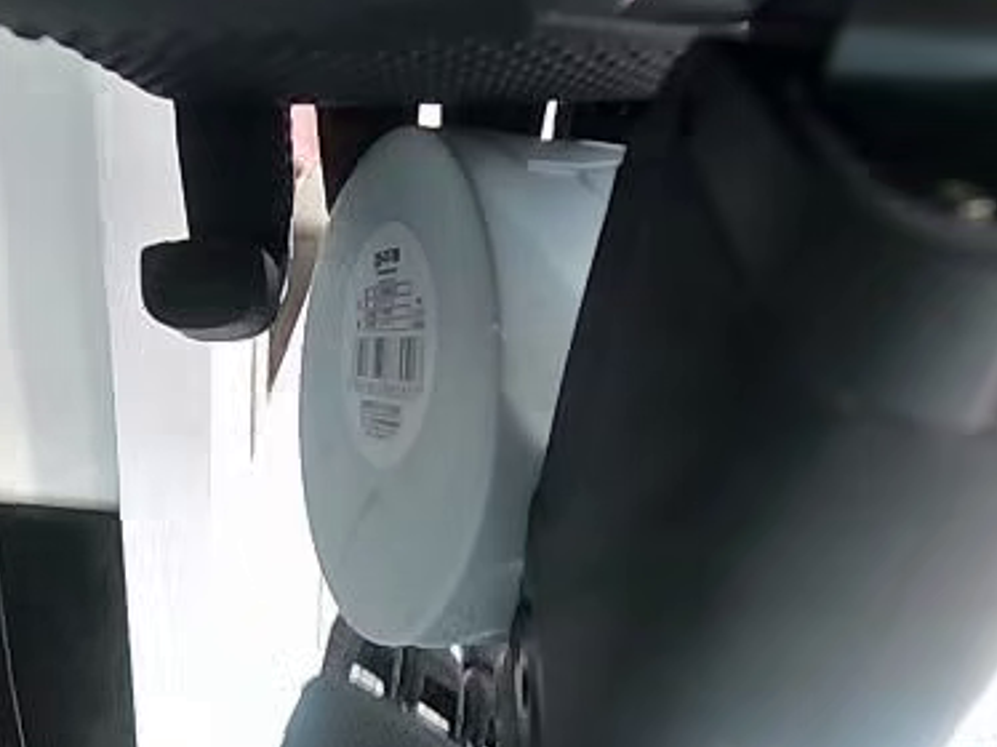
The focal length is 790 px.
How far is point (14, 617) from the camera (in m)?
0.44
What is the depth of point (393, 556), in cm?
9.3
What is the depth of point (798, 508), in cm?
5.3
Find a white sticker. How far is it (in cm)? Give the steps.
Location: (390, 305)
Edges: (383, 468), (395, 223)
Span in the image = √((395 − 383)² + (468 − 223)²) = 245 px
Actual span ≈ 3.0 cm
Distance = focal length × actual span ÷ span in the image = 790 × 3.0 ÷ 245 = 9.7 cm
